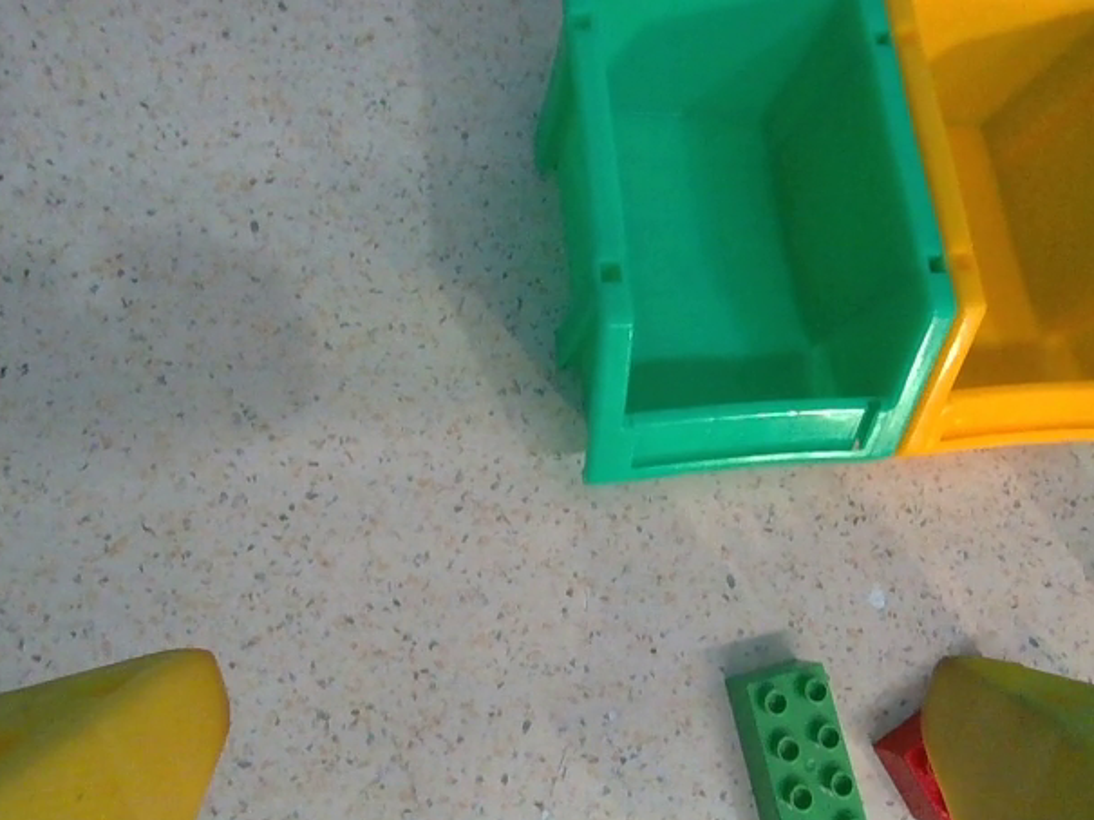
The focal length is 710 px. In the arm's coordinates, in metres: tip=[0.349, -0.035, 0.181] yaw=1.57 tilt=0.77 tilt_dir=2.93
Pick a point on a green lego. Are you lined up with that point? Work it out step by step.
Green lego: pixel (812, 819)
Where the gripper would land if lowered vertically: (478, 653)
Offset right in the image ≈ 0.117 m
Offset up in the image ≈ -0.055 m
Image right, in the arm's axes = (cos(yaw), sin(yaw)) = (cos(1.57), sin(1.57)) = (0.001, 1.000)
Image up, in the arm's axes = (-sin(yaw), cos(yaw)) = (-1.000, 0.001)
Move = offset right · image right + offset up · image up = 0.117 · (0.001, 1.000) + (-0.055) · (-1.000, 0.001) = (0.055, 0.117) m
New position = tip + move = (0.349, -0.035) + (0.055, 0.117) = (0.404, 0.082) m
Length of the move = √(0.055² + 0.117²) = 0.129 m
Lined up (within 0.02 m)? 0.129 ≥ 0.02, so no
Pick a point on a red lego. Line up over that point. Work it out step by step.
Red lego: pixel (901, 752)
Where the gripper would land if lowered vertically: (478, 653)
Offset right in the image ≈ 0.156 m
Offset up in the image ≈ -0.035 m
Image right, in the arm's axes = (cos(yaw), sin(yaw)) = (cos(1.57), sin(1.57)) = (0.001, 1.000)
Image up, in the arm's axes = (-sin(yaw), cos(yaw)) = (-1.000, 0.001)
Move = offset right · image right + offset up · image up = 0.156 · (0.001, 1.000) + (-0.035) · (-1.000, 0.001) = (0.035, 0.156) m
New position = tip + move = (0.349, -0.035) + (0.035, 0.156) = (0.384, 0.121) m
Length of the move = √(0.035² + 0.156²) = 0.160 m
Lined up before the move (within 0.02 m)? 0.160 ≥ 0.02, so no
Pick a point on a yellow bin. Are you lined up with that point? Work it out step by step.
Yellow bin: pixel (1022, 85)
Where the gripper would land if lowered vertically: (478, 653)
Offset right in the image ≈ 0.236 m
Offset up in the image ≈ 0.250 m
Image right, in the arm's axes = (cos(yaw), sin(yaw)) = (cos(1.57), sin(1.57)) = (0.001, 1.000)
Image up, in the arm's axes = (-sin(yaw), cos(yaw)) = (-1.000, 0.001)
Move = offset right · image right + offset up · image up = 0.236 · (0.001, 1.000) + 0.250 · (-1.000, 0.001) = (-0.250, 0.236) m
New position = tip + move = (0.349, -0.035) + (-0.250, 0.236) = (0.099, 0.201) m
Length of the move = √((-0.250)² + 0.236²) = 0.344 m
Lined up (within 0.02 m)? 0.344 ≥ 0.02, so no
